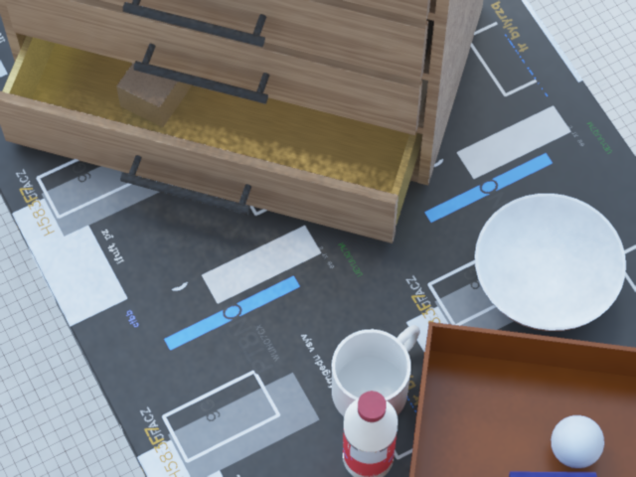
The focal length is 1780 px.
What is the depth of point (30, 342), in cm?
271.5
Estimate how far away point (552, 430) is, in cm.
196.7
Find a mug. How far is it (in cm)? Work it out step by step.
Pixel: (373, 367)
Edges: (331, 372), (409, 370)
Span in pixels = √((409 - 331)² + (372 - 370)²) = 78 px
Real span ≈ 8.7 cm
Depth = focal length · real span / span in pixels = 1780 · 8.7 / 78 = 198.5 cm
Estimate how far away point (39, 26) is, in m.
2.012
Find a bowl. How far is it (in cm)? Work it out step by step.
Pixel: (550, 261)
Edges: (476, 262), (625, 262)
Span in pixels = 625 - 476 = 149 px
Real span ≈ 16.8 cm
Depth = focal length · real span / span in pixels = 1780 · 16.8 / 149 = 200.7 cm
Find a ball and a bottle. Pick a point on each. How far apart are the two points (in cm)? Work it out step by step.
Ball: pixel (577, 441), depth ≈ 190.4 cm
Bottle: pixel (370, 435), depth ≈ 183.2 cm
Offset in the image plane ≈ 22.5 cm
Depth offset = 190.4 - 183.2 = 7.2 cm
Straight-line distance = √(offset in the image plane² + depth offset²) = √(22.5² + 7.2²) = 23.6 cm
